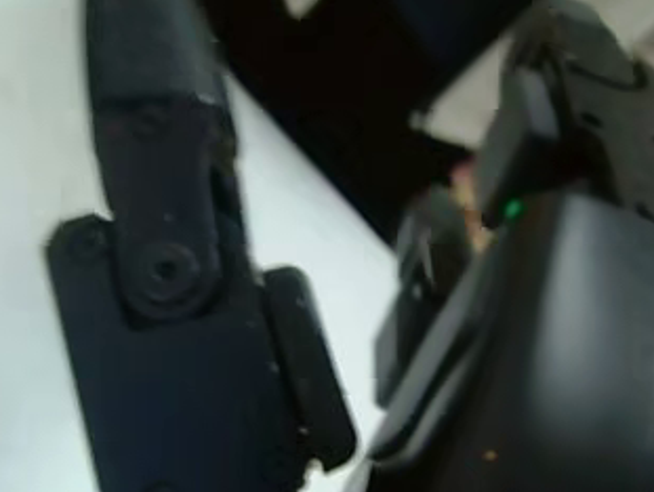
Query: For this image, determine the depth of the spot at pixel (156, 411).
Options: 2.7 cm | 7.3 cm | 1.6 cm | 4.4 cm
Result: 7.3 cm
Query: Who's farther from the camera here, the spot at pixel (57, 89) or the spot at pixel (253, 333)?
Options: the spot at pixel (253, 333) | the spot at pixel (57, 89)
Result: the spot at pixel (57, 89)
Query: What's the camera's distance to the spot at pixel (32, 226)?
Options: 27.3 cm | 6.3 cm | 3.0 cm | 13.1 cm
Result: 27.3 cm
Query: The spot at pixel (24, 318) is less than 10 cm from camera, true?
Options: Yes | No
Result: No
